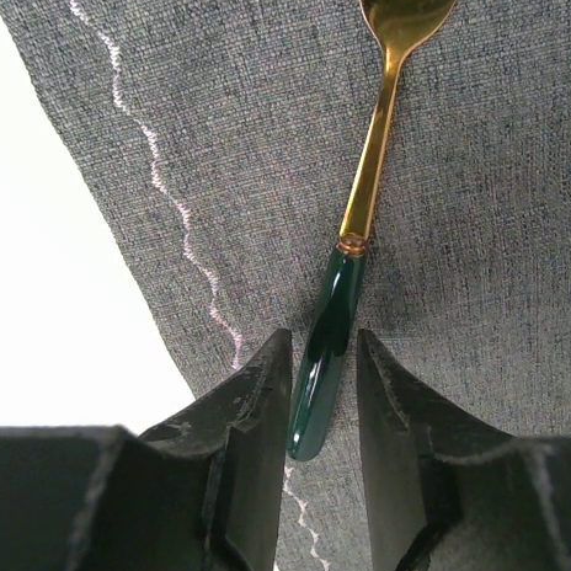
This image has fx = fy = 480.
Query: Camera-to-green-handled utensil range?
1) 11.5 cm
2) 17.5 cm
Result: 1
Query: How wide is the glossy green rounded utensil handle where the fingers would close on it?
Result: 1.2 cm
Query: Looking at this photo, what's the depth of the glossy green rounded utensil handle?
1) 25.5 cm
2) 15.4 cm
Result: 2
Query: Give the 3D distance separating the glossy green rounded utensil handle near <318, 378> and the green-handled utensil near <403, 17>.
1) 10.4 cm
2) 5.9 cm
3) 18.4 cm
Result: 1
